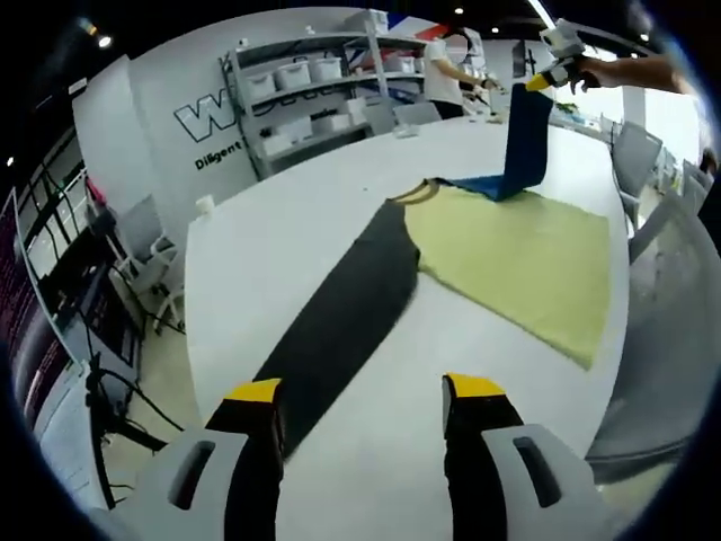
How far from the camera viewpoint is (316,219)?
1.636 ft

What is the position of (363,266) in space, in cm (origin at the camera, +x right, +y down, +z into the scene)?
(-0.3, -0.5, 34.2)

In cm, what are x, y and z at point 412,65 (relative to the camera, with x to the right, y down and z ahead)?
(61.0, -260.9, 219.6)

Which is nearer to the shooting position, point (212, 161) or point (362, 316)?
point (362, 316)

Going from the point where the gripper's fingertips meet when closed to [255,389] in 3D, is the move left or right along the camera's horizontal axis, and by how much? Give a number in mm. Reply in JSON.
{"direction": "left", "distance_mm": 47}

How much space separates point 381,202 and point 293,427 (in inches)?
17.36

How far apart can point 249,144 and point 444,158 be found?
7.339 feet

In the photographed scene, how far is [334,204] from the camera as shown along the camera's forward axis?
53.9cm

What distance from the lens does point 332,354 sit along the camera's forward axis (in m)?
0.244

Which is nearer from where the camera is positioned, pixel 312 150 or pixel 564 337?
pixel 564 337

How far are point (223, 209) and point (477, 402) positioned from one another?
0.944 m

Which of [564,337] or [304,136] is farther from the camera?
[304,136]

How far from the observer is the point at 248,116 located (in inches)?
59.53

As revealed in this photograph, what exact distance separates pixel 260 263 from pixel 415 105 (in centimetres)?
156.0

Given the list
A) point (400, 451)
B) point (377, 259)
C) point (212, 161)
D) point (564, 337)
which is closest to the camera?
point (400, 451)

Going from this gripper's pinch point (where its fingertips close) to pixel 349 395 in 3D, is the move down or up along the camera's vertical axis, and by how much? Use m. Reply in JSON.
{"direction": "down", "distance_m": 0.070}

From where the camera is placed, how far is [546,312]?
0.713ft

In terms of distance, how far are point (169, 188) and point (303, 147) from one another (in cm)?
145.9

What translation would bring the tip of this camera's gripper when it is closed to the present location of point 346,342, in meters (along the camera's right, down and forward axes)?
(-0.018, 0.029, 0.129)

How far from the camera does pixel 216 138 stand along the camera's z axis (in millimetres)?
1842

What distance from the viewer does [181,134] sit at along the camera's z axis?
61.70 inches

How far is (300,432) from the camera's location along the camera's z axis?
0.597 feet

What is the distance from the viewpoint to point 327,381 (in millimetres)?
220

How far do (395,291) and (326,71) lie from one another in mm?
2401

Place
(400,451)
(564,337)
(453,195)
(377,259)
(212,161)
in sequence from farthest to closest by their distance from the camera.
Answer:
(212,161)
(453,195)
(377,259)
(564,337)
(400,451)

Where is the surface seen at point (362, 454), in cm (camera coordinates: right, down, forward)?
(-0.3, 15.8, 16.0)

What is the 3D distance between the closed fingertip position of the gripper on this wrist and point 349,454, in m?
0.116
